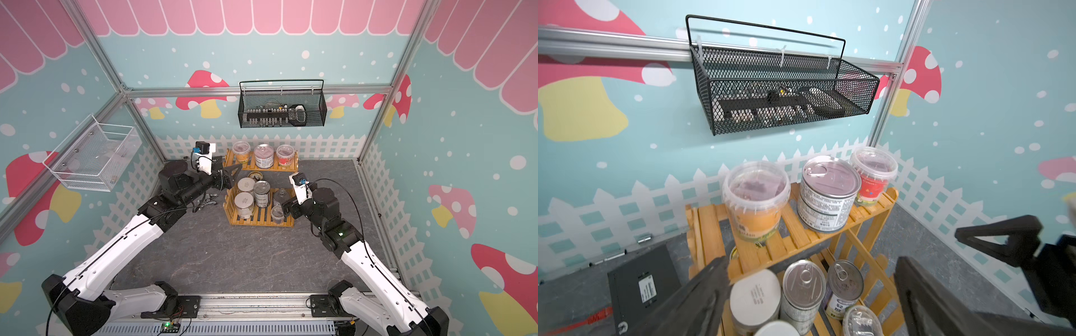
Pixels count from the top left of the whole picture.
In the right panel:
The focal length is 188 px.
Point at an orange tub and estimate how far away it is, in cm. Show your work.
Location: (754, 200)
Edges: (725, 205), (788, 198)
Size in pixels = sqrt((788 - 725)^2 + (205 - 198)^2) = 63 px
Actual size: about 6.3 cm
Depth = focal length * actual size / size in pixels = 188 * 6.3 / 63 = 18.8 cm
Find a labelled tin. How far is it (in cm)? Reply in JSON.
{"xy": [826, 194], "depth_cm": 20.7}
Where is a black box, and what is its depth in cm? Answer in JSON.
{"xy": [642, 285], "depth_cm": 37.6}
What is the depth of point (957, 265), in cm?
56.5
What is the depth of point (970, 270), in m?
0.56
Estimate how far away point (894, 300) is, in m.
0.46
